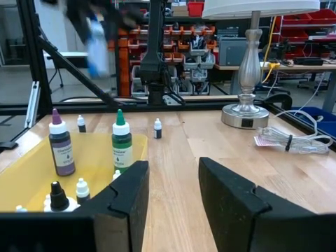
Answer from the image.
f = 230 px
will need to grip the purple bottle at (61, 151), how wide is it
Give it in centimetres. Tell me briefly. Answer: The span of the purple bottle at (61, 151) from edge to edge is 3.5 centimeters.
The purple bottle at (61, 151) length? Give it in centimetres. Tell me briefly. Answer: The true length of the purple bottle at (61, 151), not its pixel size, is 11.9 centimeters.
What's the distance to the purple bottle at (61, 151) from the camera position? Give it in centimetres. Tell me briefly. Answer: The camera sees the purple bottle at (61, 151) at a depth of 38.3 centimeters.
